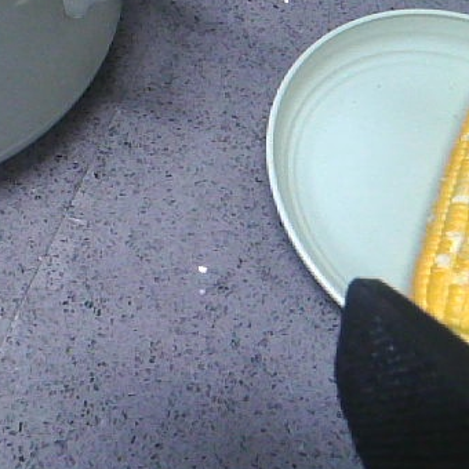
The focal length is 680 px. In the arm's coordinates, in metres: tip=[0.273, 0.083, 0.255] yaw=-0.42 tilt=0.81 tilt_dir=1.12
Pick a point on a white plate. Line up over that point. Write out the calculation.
White plate: pixel (370, 104)
Spot straight below the gripper: (112, 420)
Error right in the image ≈ 0.136 m
Error up in the image ≈ 0.162 m
Image right, in the arm's axes = (cos(yaw), sin(yaw)) = (cos(-0.42), sin(-0.42)) = (0.913, -0.408)
Image up, in the arm's axes = (-sin(yaw), cos(yaw)) = (0.408, 0.913)
Move = error right · image right + error up · image up = 0.136 · (0.913, -0.408) + 0.162 · (0.408, 0.913) = (0.190, 0.092) m
Target = tip + move = (0.273, 0.083) + (0.190, 0.092) = (0.463, 0.175) m
Length of the move = √(0.190² + 0.092²) = 0.211 m
Lined up already (within 0.02 m)? 0.211 ≥ 0.02, so no
